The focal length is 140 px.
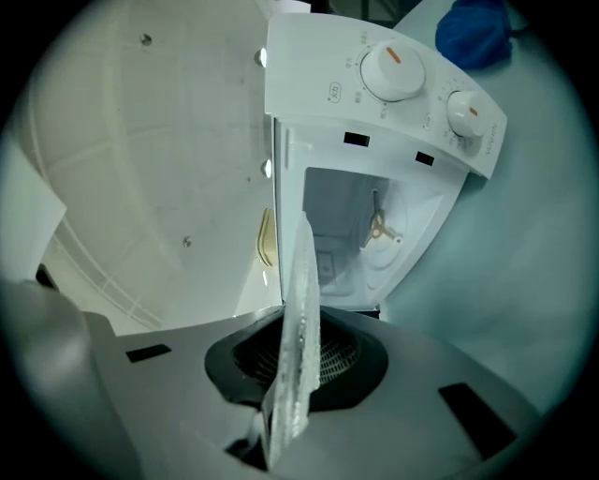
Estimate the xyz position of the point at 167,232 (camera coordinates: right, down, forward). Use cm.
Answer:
(-239.8, -9.2, 201.2)

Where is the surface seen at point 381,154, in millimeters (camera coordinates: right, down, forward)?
(78, -79, 112)

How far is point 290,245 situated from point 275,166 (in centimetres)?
10.3

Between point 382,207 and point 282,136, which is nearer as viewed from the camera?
point 282,136

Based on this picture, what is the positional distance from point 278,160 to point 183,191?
3198mm

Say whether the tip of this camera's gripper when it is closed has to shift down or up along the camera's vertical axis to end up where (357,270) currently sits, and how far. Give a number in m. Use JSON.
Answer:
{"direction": "down", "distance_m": 0.041}

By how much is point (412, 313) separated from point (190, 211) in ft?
11.05

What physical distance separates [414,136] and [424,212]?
12.0 cm

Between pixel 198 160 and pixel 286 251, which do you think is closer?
pixel 286 251

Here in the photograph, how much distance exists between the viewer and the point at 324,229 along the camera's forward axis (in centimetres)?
49.3

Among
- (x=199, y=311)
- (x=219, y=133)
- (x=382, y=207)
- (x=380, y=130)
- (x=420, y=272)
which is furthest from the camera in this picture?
(x=219, y=133)

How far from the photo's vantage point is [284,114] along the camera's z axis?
0.10m

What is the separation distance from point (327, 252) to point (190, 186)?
125.10 inches

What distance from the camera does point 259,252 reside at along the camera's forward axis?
29.2 centimetres

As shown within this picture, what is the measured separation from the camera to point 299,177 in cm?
13.6

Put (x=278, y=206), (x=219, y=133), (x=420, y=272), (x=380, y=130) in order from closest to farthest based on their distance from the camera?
(x=380, y=130) → (x=278, y=206) → (x=420, y=272) → (x=219, y=133)

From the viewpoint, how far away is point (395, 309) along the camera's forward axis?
0.25 meters

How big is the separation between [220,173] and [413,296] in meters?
3.93

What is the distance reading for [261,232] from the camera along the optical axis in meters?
0.29

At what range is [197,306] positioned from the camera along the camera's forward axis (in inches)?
85.54

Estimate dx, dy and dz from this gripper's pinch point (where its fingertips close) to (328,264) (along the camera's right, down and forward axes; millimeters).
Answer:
(98, 33, 321)

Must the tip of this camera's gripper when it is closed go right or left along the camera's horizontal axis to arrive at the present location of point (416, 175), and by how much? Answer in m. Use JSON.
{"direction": "right", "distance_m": 0.131}

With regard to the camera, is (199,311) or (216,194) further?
(216,194)

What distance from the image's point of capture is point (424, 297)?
18.1 cm

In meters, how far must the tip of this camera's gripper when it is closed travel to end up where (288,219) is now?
0.10

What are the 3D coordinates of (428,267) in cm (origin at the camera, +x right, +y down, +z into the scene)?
(21.2, 5.0, 18.4)

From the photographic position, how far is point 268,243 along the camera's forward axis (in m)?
0.29
